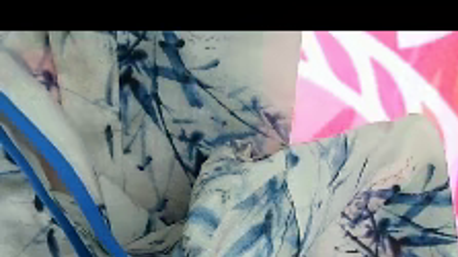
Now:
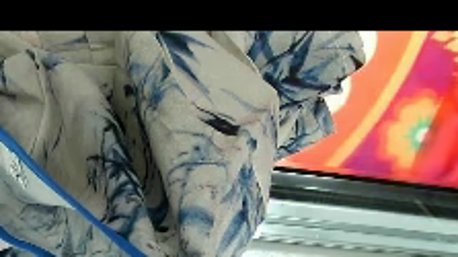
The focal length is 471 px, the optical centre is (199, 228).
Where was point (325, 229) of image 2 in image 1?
out of view
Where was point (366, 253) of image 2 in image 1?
out of view
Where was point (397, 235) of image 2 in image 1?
out of view
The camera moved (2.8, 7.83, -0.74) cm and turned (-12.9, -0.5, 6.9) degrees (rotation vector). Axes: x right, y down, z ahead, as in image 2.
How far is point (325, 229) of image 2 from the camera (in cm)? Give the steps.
In image 1: out of view, so can't triangulate
Depth ≈ 38.8 cm
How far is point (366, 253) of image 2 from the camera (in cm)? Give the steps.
In image 1: out of view, so can't triangulate
Depth ≈ 39.9 cm
